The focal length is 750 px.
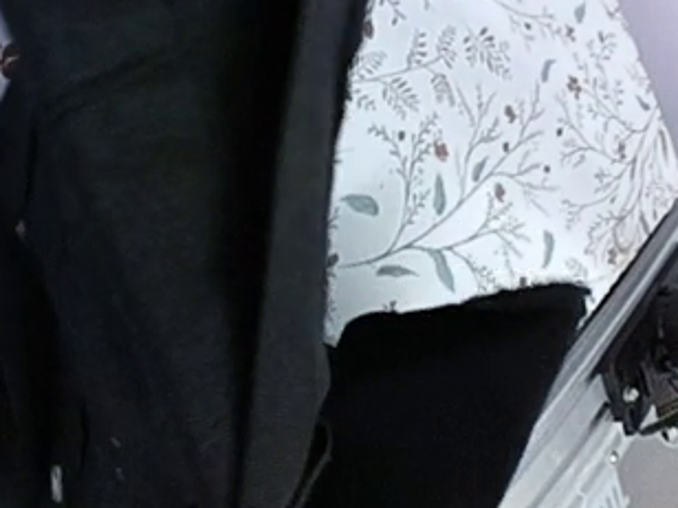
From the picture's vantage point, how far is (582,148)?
0.532 m

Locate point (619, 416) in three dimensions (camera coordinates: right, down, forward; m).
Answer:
(0.205, 0.121, 0.516)

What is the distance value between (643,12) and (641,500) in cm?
43.8

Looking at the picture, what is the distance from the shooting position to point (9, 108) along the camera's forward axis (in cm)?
25.4

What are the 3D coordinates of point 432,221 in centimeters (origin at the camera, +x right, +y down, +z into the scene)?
(5.1, -1.7, 40.9)

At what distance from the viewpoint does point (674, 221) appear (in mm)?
629

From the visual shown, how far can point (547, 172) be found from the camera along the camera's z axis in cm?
49.4

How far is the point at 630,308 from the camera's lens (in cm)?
54.3

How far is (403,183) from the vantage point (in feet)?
1.305

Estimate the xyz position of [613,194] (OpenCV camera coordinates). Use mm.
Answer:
(212, -41, 555)

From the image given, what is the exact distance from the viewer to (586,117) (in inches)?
21.42

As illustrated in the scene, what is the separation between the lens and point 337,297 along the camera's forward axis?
0.357 m

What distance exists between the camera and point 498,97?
466 mm
